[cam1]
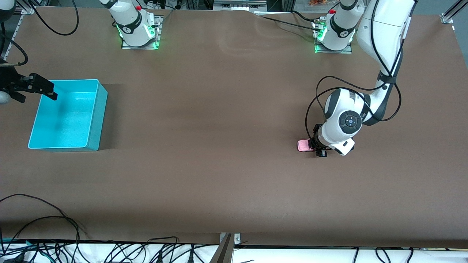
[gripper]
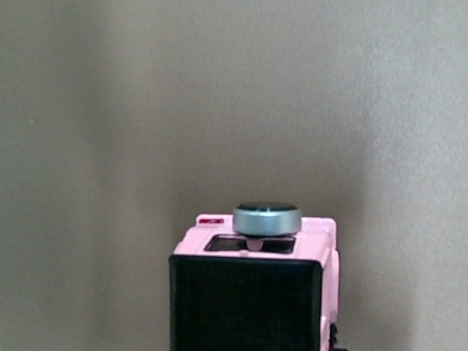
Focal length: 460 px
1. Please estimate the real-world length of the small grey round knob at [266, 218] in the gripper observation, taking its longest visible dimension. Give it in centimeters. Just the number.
1.9
